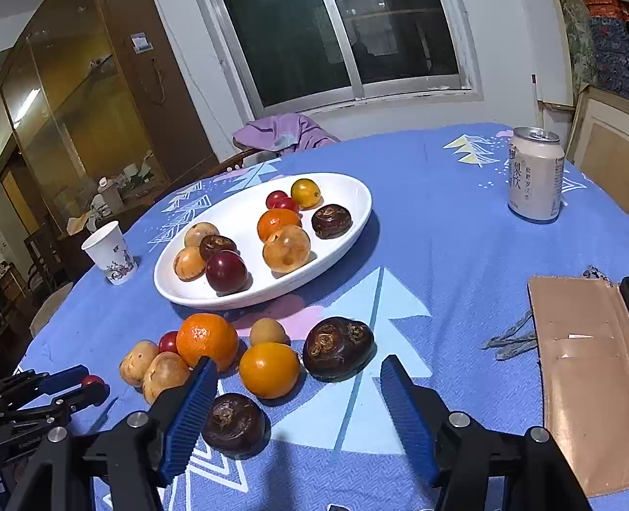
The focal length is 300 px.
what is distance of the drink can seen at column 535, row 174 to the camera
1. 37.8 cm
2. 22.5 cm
2
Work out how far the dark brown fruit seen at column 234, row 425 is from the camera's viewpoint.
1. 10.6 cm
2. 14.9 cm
2
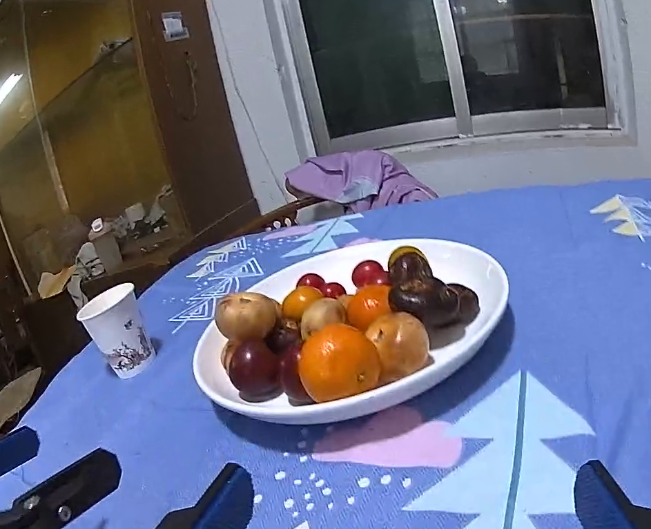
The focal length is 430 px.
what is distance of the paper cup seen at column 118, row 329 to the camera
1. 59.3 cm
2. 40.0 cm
2
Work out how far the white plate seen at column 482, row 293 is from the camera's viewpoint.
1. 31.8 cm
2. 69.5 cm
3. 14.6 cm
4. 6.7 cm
1
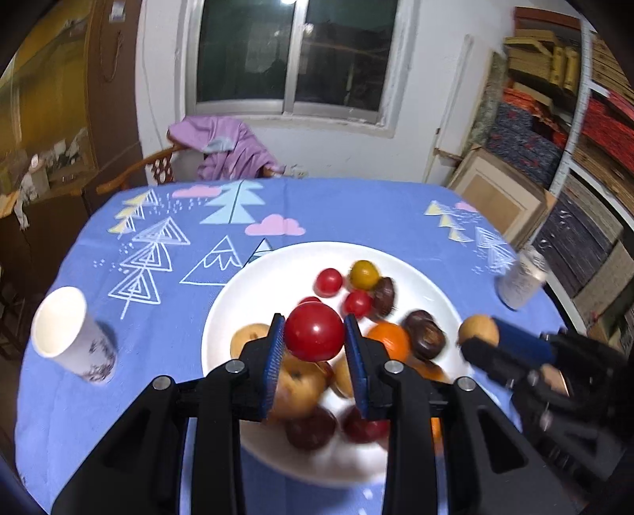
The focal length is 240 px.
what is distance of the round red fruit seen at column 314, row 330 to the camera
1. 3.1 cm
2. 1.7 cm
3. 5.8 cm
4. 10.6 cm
4
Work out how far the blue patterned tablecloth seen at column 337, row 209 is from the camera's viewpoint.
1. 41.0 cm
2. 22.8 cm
1
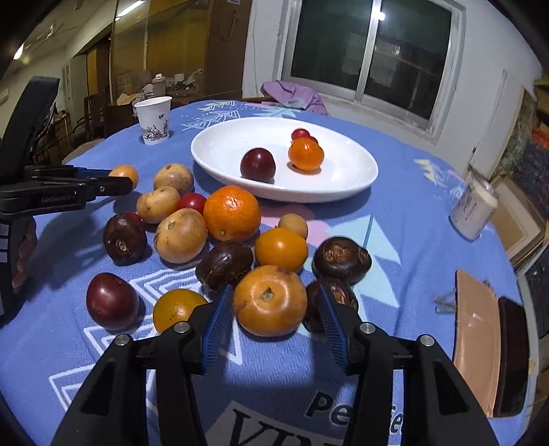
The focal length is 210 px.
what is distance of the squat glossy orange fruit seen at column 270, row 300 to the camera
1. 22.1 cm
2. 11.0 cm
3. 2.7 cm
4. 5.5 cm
2
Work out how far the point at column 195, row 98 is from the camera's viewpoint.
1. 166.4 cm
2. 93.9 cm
2
